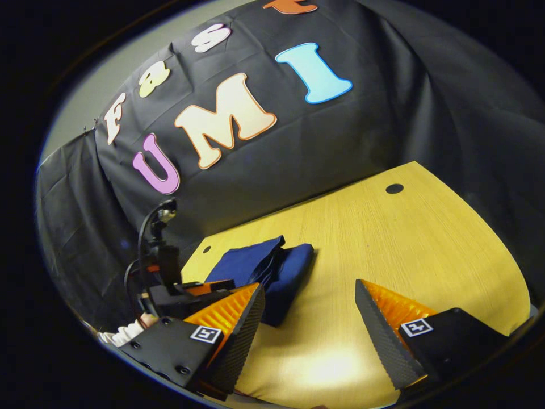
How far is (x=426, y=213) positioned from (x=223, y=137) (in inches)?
27.10

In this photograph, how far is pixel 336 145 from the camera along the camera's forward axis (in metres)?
0.547

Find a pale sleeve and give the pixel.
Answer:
(125, 334)

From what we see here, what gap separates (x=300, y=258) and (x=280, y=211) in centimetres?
36.7

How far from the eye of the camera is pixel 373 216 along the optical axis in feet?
1.381

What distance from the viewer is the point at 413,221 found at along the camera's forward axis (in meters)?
0.325

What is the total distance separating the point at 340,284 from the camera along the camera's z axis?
32.1cm

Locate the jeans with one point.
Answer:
[267,267]

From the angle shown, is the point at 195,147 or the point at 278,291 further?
the point at 195,147

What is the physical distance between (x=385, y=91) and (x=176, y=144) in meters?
0.819

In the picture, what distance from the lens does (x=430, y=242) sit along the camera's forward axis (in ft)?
0.834

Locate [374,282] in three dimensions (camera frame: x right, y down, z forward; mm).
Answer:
(184, 166, 275)

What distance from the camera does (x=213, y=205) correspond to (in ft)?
2.681

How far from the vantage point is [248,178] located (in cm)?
69.4

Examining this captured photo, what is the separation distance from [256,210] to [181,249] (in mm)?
674

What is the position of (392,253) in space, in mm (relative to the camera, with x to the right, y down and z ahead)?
(236, 114, 300)

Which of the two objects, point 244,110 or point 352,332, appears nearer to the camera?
point 352,332

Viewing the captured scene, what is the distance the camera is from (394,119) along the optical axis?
17.53 inches

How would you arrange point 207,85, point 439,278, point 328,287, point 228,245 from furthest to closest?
point 228,245
point 207,85
point 328,287
point 439,278
